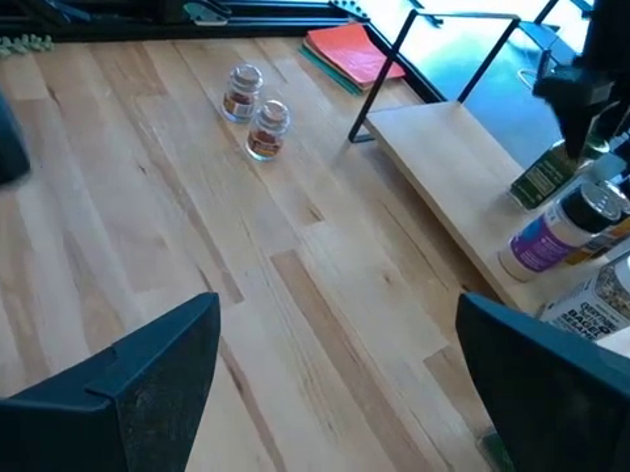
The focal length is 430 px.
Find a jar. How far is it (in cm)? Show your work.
Position in the image: (629, 289)
Endpoints: (593, 277), (622, 327)
Size in the image = sqrt((622 - 593)**2 + (327 - 277)**2) = 58 px
Physical size ~ 4.8 cm
Depth = focal length * physical size / size in the image = 430 * 4.8 / 58 = 35.6 cm
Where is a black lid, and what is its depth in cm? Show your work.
Position in the image: (588, 203)
Endpoints: (577, 188), (606, 228)
Size in the image = sqrt((606 - 577)**2 + (228 - 188)**2) = 49 px
Physical size ~ 4.3 cm
Depth = focal length * physical size / size in the image = 430 * 4.3 / 49 = 37.7 cm
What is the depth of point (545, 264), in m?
0.432
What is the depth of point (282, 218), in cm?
46.1
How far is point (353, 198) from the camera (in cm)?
51.4
